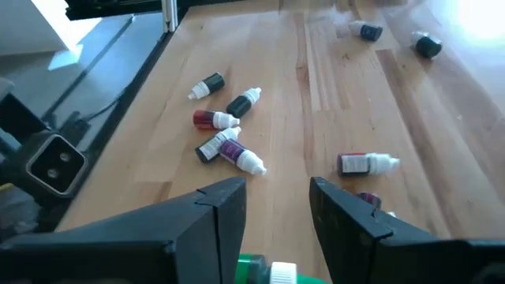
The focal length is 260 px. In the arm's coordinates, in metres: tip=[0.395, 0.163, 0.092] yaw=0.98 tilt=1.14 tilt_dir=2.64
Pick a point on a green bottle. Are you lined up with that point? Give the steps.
Green bottle: pixel (255, 272)
Where the gripper would land, going straight down: (297, 265)
Error right in the image ≈ -0.024 m
Error up in the image ≈ -0.014 m
Image right, in the arm's axes = (cos(yaw), sin(yaw)) = (cos(0.98), sin(0.98)) = (0.557, 0.830)
Image up, in the arm's axes = (-sin(yaw), cos(yaw)) = (-0.830, 0.557)
Move = error right × image right + error up × image up = -0.024 × (0.557, 0.830) + (-0.014) × (-0.830, 0.557) = (-0.002, -0.028) m
Target = tip + move = (0.395, 0.163) + (-0.002, -0.028) = (0.393, 0.135) m
Length of the move = √((-0.002)² + (-0.028)²) = 0.028 m
Lined up (within 0.02 m)? 0.028 ≥ 0.02, so no
